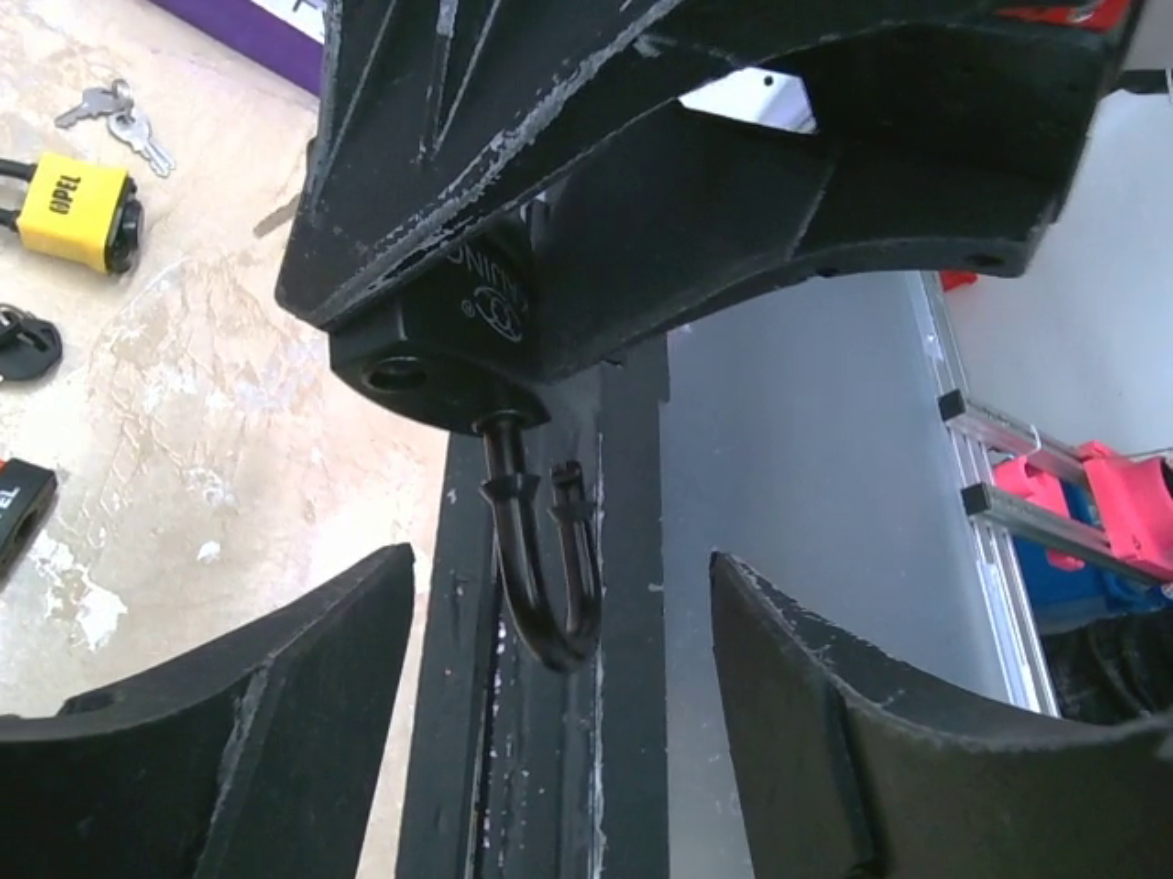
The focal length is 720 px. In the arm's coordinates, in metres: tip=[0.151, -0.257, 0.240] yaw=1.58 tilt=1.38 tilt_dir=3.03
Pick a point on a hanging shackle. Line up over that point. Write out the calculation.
Hanging shackle: pixel (532, 568)
Where the gripper would land: (306, 711)
Error right in the picture ≈ -0.007 m (as if seen from straight overhead; perspective puts the point's pixel right of the landing spot)
Error up in the picture ≈ -0.003 m
Picture right, in the arm's axes = (cos(yaw), sin(yaw)) = (cos(1.58), sin(1.58)) = (-0.009, 1.000)
Picture up, in the arm's axes = (-sin(yaw), cos(yaw)) = (-1.000, -0.009)
Move = error right × picture right + error up × picture up = -0.007 × (-0.009, 1.000) + (-0.003) × (-1.000, -0.009) = (0.003, -0.007) m
Goal = tip + move = (0.151, -0.257) + (0.003, -0.007) = (0.154, -0.264) m
Distance to move = √(0.003² + (-0.007)²) = 0.008 m
Lined up before moving (within 0.02 m)? 0.008 < 0.02, so yes
